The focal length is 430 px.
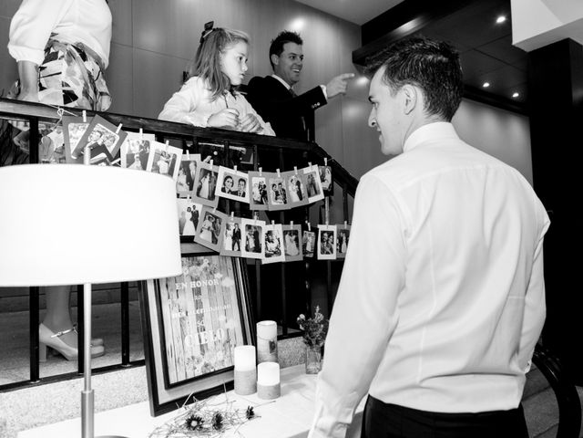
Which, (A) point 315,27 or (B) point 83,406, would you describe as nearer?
(B) point 83,406

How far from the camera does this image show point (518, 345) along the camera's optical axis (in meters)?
1.00

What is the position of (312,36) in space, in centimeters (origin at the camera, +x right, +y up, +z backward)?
(25, 210, -498)

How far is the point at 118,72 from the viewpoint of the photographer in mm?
3779

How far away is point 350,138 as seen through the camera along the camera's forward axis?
5.32m

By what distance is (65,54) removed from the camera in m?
1.73

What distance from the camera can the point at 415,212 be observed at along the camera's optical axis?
85 centimetres

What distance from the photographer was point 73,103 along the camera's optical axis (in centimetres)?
174

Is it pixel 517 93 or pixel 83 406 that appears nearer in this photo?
pixel 83 406

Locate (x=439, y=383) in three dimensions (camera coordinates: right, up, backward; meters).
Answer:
(0.30, -0.34, -0.88)

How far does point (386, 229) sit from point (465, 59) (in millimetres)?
5533

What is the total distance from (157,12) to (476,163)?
12.7ft

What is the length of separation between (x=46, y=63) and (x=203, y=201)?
2.75 ft

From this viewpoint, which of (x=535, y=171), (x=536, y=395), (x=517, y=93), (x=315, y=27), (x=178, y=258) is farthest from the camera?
(x=517, y=93)

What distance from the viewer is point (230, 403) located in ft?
4.67

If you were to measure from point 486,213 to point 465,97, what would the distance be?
6.55m

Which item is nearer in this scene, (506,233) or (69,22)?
(506,233)

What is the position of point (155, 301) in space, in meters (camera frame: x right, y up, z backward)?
(-0.44, -0.27, -1.41)

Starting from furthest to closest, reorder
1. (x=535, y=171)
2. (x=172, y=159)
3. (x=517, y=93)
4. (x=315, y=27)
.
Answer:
(x=517, y=93) → (x=315, y=27) → (x=535, y=171) → (x=172, y=159)

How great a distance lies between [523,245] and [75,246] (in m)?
0.94

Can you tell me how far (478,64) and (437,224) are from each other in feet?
18.8

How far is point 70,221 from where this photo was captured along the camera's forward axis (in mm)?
863

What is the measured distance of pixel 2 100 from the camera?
1.30 m
